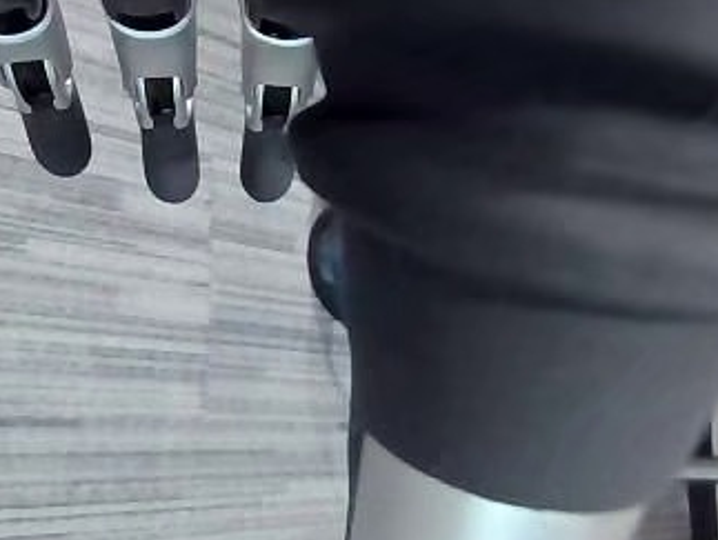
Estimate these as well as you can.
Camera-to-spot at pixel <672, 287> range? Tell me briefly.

That's 6.4cm.

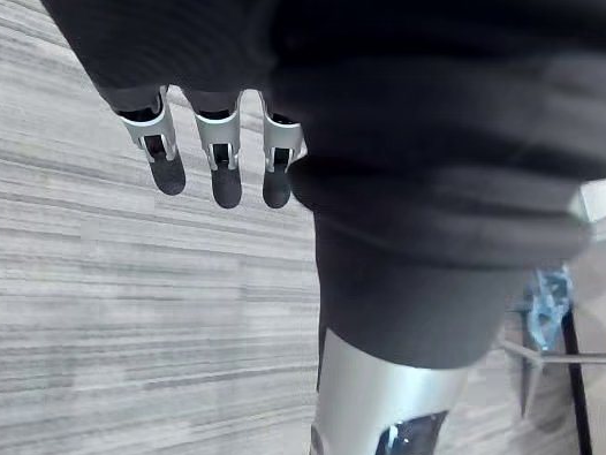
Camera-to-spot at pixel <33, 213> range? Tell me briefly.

That's 48.8cm.

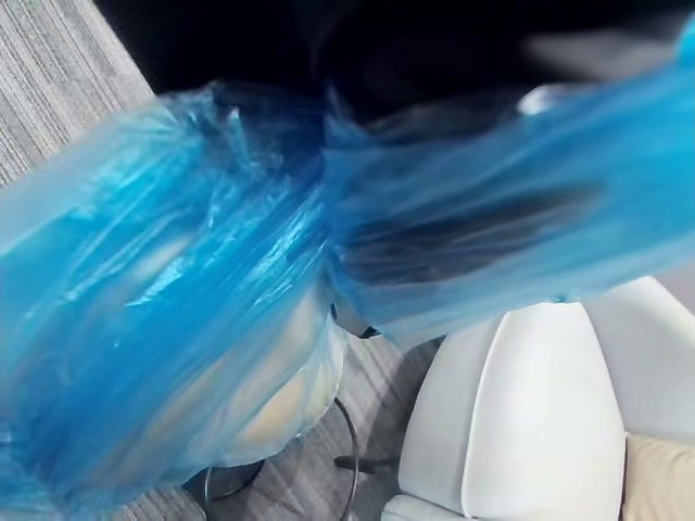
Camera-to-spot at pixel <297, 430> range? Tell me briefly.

That's 10.5cm.

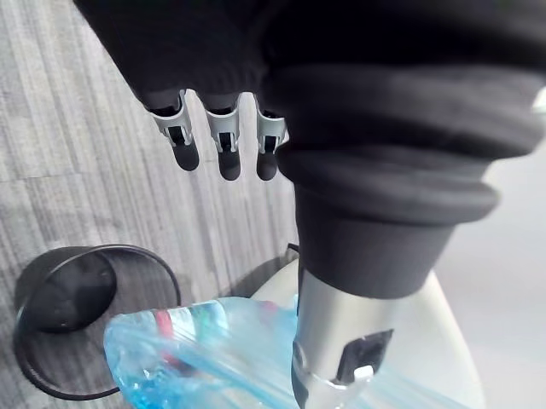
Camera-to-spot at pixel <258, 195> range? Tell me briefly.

That's 88.1cm.

